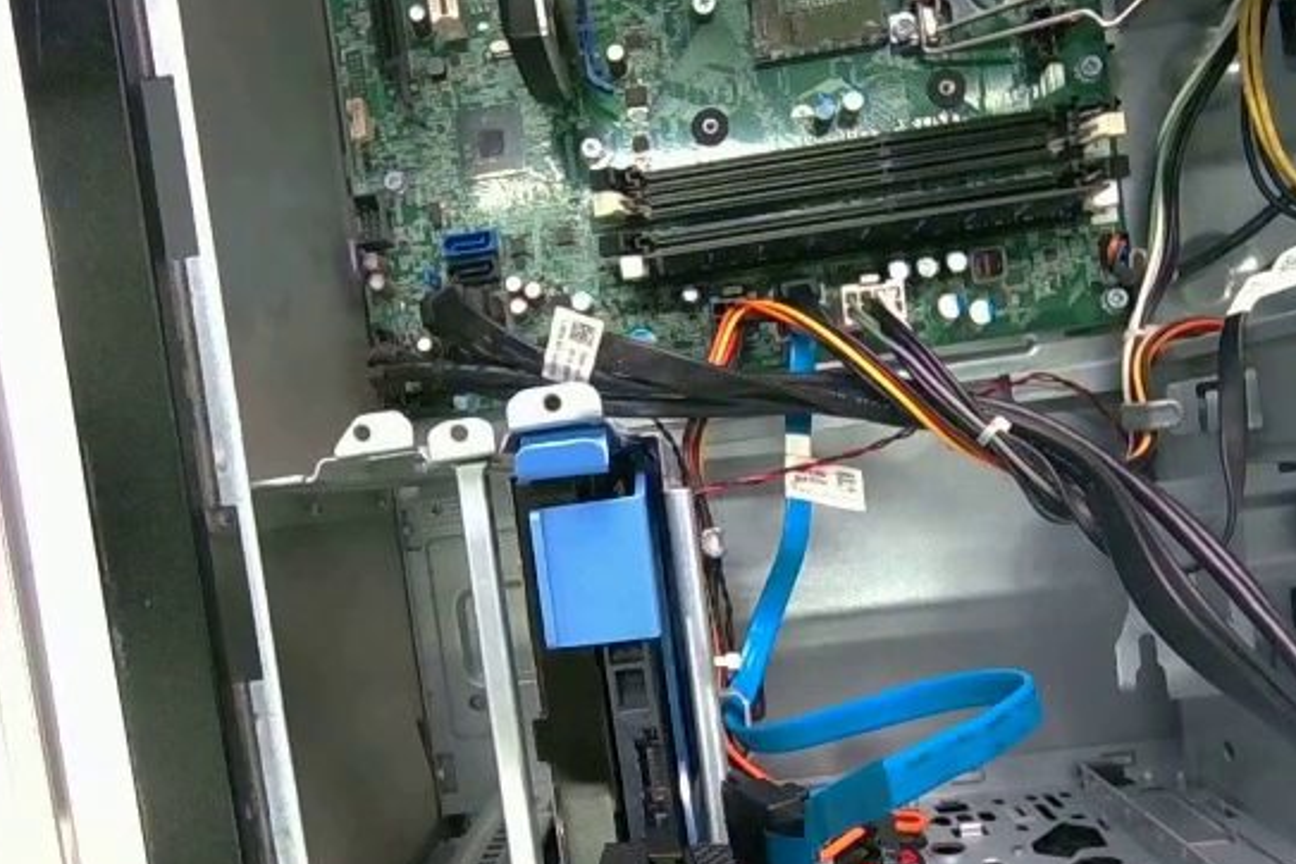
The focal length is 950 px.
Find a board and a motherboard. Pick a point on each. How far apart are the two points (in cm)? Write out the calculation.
Board: at (461, 156), depth ≈ 31.3 cm
Motherboard: at (631, 132), depth ≈ 30.8 cm
Difference in the image plane ≈ 5.6 cm
Depth difference = 31.3 − 30.8 = 0.5 cm
Distance = √(difference in the image plane² + depth difference²) = √(5.6² + 0.5²) = 5.6 cm
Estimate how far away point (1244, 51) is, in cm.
27.2
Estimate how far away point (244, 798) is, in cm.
16.9
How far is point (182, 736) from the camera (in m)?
0.166
